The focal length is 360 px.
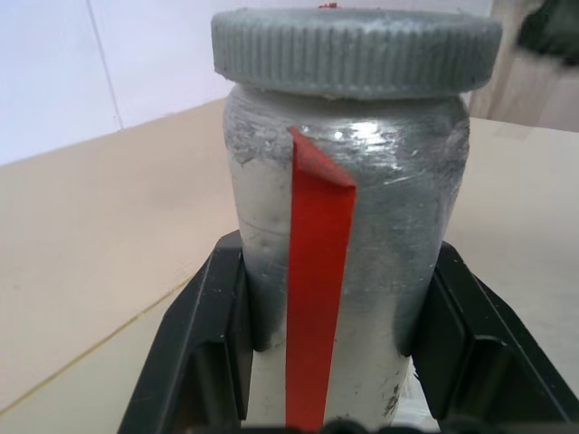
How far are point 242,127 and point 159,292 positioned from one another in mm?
257

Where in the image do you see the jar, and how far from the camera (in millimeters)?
(343, 244), 58 millimeters

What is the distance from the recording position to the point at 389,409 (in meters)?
0.092

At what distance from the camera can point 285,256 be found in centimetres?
6.4

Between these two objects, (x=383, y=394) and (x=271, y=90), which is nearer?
(x=271, y=90)

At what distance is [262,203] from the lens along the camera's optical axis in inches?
2.42

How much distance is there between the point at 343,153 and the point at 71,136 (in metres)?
0.611

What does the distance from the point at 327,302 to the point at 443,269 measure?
2.7 centimetres

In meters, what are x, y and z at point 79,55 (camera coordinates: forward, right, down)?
(0.523, -0.311, -0.242)

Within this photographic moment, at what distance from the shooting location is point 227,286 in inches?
2.65

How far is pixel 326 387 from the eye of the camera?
0.074 metres

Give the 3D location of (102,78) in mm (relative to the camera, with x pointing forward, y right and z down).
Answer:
(558, -294, -222)

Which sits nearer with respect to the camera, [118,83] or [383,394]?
[383,394]

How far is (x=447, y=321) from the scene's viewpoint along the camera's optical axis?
0.066 m

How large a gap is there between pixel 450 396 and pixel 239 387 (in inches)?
1.56

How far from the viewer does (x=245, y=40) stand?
54 millimetres

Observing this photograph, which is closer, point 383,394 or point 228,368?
point 228,368

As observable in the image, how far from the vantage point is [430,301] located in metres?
0.072
